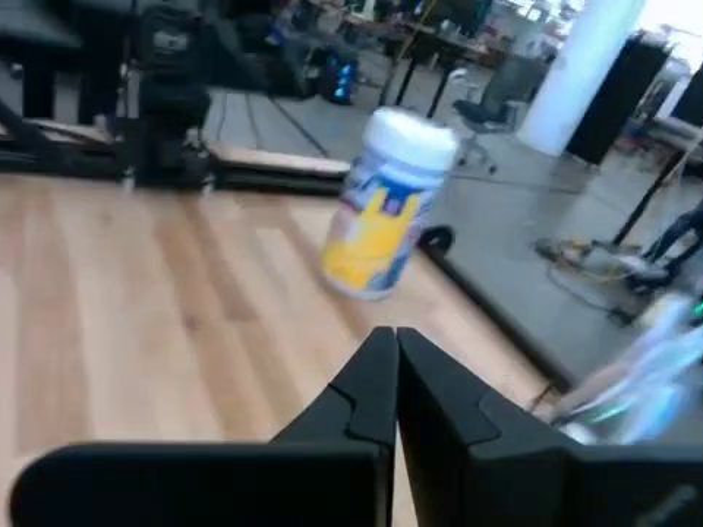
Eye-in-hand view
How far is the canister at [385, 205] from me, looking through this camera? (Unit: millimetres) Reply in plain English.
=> About 516 millimeters.
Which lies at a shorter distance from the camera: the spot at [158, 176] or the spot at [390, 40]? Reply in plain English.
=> The closer one is the spot at [158, 176].
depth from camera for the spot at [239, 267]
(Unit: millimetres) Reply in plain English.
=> I'd estimate 565 millimeters.
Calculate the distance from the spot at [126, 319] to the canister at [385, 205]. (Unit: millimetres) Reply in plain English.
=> I get 281 millimeters.
